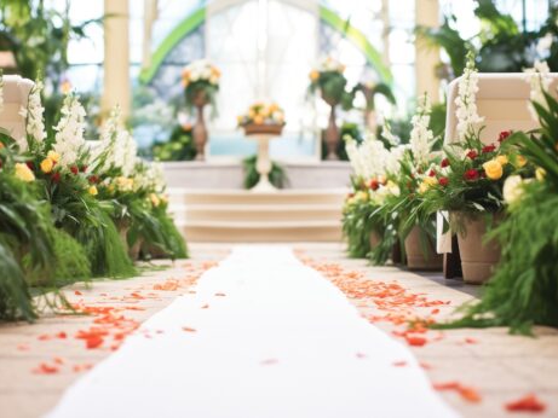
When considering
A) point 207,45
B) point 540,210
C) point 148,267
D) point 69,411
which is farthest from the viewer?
point 207,45

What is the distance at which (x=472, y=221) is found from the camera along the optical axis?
3.68 m

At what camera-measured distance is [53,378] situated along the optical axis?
175 centimetres

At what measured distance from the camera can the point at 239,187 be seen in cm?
1219

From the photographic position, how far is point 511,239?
93.8 inches

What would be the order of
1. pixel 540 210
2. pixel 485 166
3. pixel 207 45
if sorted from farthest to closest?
pixel 207 45, pixel 485 166, pixel 540 210

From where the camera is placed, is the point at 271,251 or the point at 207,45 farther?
the point at 207,45

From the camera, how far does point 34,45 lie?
35.1ft

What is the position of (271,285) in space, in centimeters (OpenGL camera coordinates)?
(-4, -37, -407)

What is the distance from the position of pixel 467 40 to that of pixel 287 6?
6993mm

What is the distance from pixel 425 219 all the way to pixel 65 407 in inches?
118

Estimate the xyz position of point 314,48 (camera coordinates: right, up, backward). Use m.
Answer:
(0.56, 2.58, -13.41)

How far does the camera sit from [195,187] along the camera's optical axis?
39.3 ft

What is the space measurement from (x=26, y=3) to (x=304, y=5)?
7.13 metres

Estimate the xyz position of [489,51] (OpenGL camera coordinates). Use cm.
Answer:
(215, 161, -855)

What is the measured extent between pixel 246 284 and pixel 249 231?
18.1ft

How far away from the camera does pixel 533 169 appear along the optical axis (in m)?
3.10

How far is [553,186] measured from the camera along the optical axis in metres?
2.46

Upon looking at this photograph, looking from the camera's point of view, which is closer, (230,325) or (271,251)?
(230,325)

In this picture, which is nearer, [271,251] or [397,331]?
[397,331]

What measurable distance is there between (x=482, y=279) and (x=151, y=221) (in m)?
2.19

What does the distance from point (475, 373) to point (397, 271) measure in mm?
3093

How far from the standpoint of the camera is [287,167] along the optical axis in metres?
12.3
